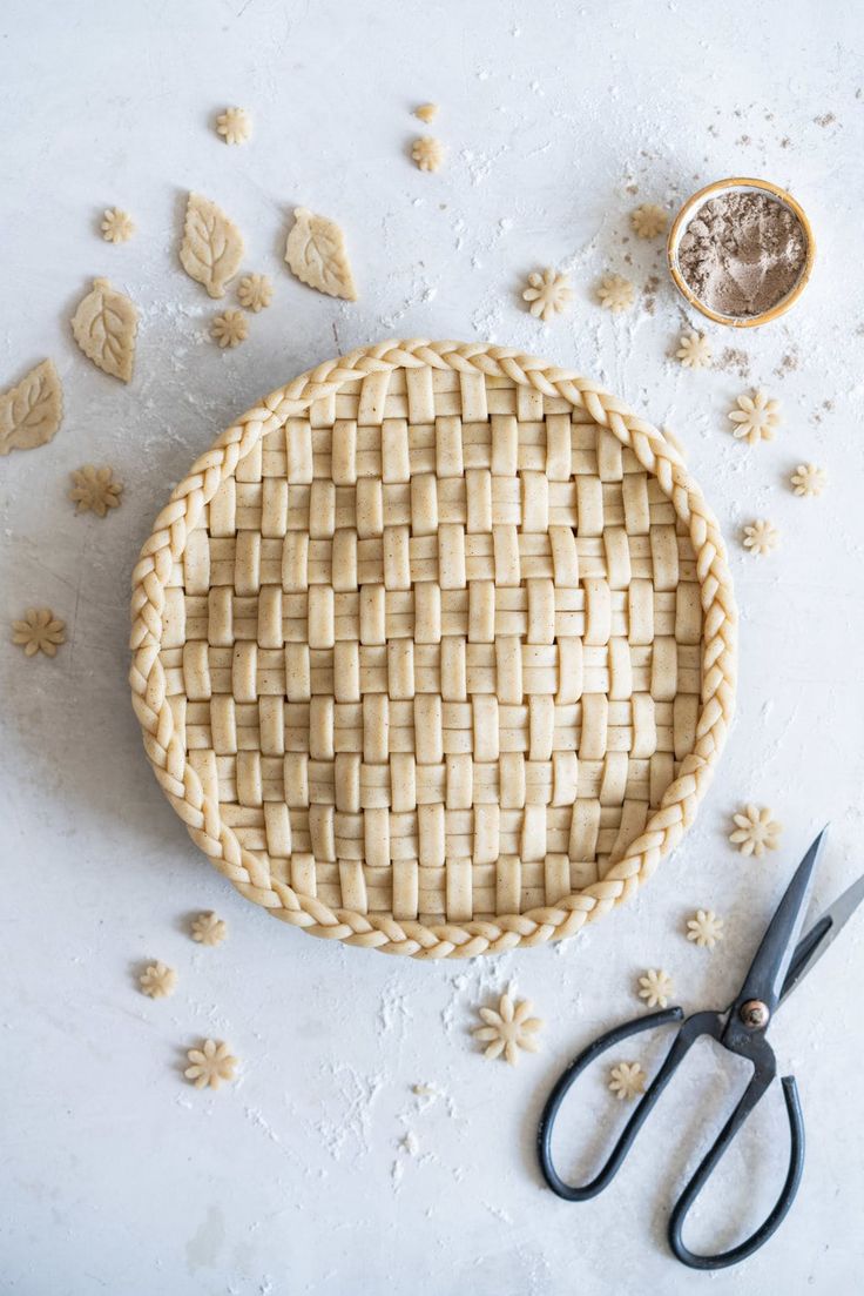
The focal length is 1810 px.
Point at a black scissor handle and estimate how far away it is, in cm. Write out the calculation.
Location: (715, 1157)
Opposite edges: (697, 1267), (792, 1078)
Size in pixels = √((792 - 697)² + (1267 - 1078)²) = 212 px
Real size ≈ 8.9 cm
Distance = focal length × real size / size in pixels = 1810 × 8.9 / 212 = 76.0 cm
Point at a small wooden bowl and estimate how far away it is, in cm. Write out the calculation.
Location: (689, 215)
Opposite edges: (709, 185), (773, 319)
Size in pixels = √((773 - 709)² + (319 - 185)²) = 148 px
Real size ≈ 6.2 cm
Distance = focal length × real size / size in pixels = 1810 × 6.2 / 148 = 75.8 cm
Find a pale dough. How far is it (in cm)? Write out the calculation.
Location: (210, 246)
Opposite edges: (198, 193), (221, 296)
Size in pixels = √((221 - 198)² + (296 - 193)²) = 106 px
Real size ≈ 4.5 cm
Distance = focal length × real size / size in pixels = 1810 × 4.5 / 106 = 76.8 cm
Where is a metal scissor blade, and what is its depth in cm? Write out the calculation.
Location: (781, 935)
Opposite edges: (734, 1020), (824, 828)
Size in pixels = √((824 - 734)² + (1020 - 828)²) = 212 px
Real size ≈ 8.8 cm
Distance = focal length × real size / size in pixels = 1810 × 8.8 / 212 = 75.1 cm
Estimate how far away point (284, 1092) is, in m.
0.780
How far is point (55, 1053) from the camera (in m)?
0.785
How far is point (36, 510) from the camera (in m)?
0.789
